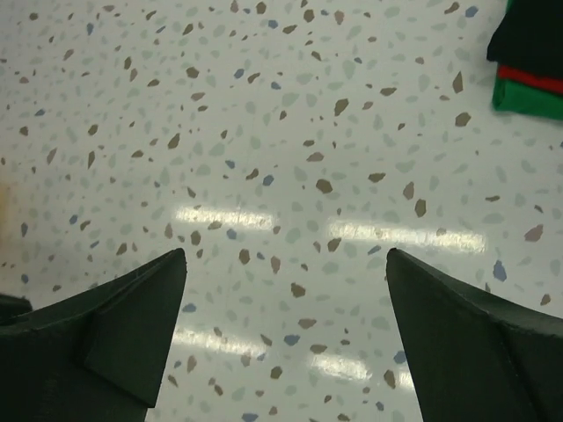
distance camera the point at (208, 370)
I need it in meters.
0.417 m
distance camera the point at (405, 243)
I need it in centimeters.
38.7 cm
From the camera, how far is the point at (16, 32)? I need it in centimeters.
57.5 cm
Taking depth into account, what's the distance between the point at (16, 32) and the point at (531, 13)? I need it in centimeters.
74.5 cm
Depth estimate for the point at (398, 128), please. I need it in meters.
0.407 m
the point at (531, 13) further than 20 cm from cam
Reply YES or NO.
YES
